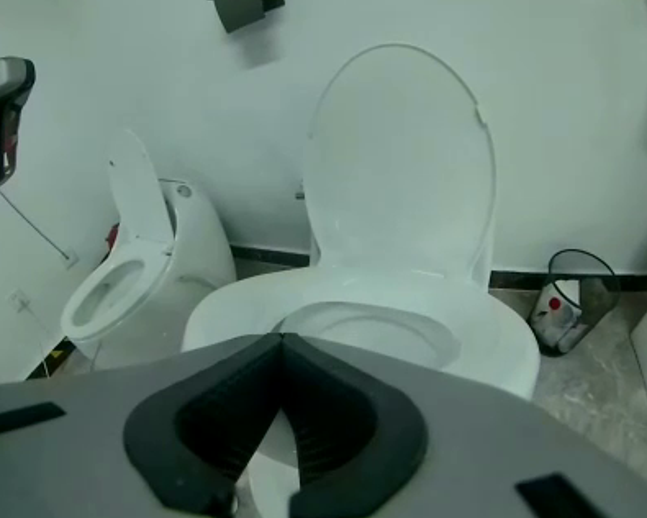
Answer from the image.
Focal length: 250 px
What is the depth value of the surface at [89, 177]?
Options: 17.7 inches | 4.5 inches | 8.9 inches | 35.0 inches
35.0 inches
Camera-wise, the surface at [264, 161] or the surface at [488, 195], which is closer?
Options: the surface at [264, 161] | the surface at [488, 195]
the surface at [488, 195]
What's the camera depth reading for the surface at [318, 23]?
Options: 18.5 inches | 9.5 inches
18.5 inches
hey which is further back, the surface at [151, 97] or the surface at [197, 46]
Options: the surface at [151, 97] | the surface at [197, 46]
the surface at [151, 97]
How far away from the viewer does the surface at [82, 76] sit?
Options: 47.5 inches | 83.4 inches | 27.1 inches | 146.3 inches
27.1 inches
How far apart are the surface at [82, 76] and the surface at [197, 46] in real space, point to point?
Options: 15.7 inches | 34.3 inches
34.3 inches
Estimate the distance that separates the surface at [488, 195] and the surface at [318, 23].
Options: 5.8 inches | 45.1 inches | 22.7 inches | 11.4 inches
22.7 inches
